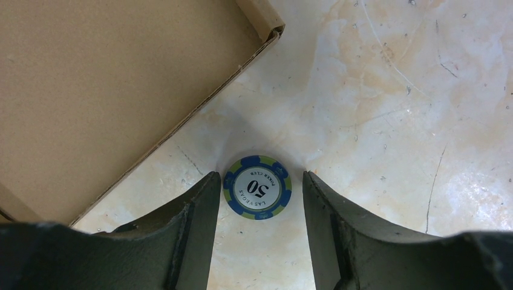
Straight-line range from the fingertips to the box at 114,66: 0.100 m.
The distance between the lens and the blue poker chip at 257,183 is 0.152 m.
Measured sideways from the fingers, the position of the blue poker chip at 257,183 is 0.002 m left.
